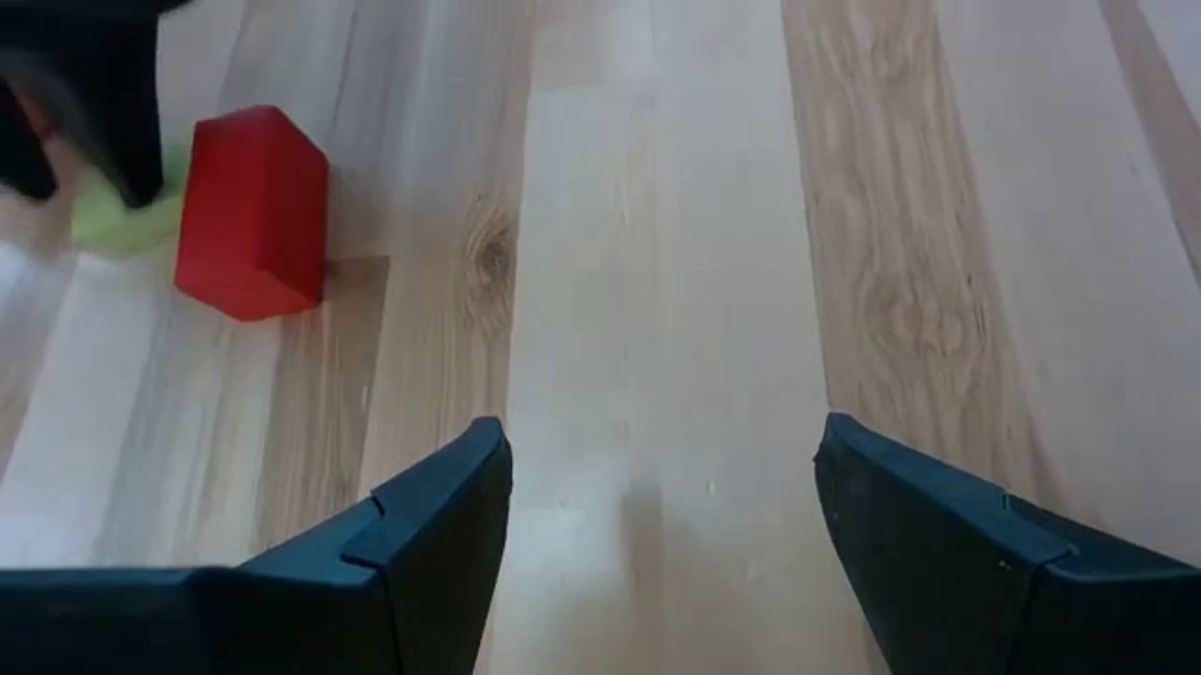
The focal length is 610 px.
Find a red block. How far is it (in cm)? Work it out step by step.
Position in the image: (252, 231)
Endpoints: (247, 320), (257, 108)
Size in the image = √((257 − 247)² + (320 − 108)²) = 212 px
Actual size ≈ 6.7 cm
Depth = focal length × actual size / size in the image = 610 × 6.7 / 212 = 19.3 cm
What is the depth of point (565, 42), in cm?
21.8
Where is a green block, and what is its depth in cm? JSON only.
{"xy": [115, 231], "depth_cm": 21.6}
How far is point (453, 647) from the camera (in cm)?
7.7
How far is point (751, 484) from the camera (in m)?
0.156
